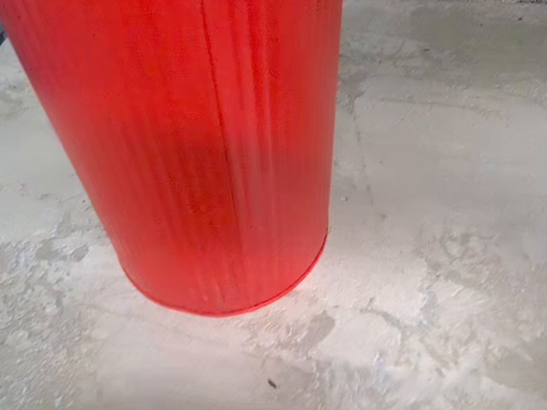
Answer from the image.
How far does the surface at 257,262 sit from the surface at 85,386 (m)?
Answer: about 0.082 m
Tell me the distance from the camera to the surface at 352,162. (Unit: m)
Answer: about 0.241 m
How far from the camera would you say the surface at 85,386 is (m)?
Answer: about 0.170 m
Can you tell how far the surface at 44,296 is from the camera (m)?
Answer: about 0.199 m
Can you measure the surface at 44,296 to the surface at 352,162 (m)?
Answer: about 0.163 m
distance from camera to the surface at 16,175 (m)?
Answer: about 0.252 m
